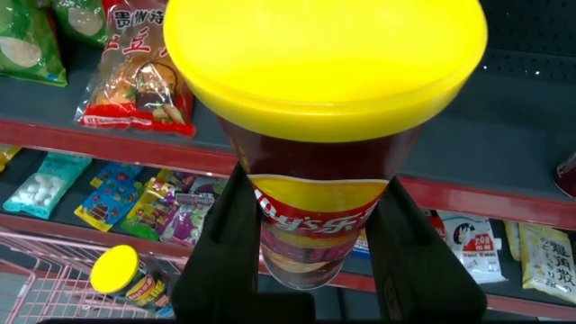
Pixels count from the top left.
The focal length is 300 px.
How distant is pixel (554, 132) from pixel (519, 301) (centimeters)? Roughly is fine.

49 cm

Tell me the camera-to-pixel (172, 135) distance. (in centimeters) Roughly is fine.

43 cm

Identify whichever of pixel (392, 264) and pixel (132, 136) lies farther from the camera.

pixel (132, 136)

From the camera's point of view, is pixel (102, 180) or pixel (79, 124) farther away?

pixel (102, 180)

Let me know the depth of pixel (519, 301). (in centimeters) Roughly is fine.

72 cm

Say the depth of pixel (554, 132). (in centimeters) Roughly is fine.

47 cm

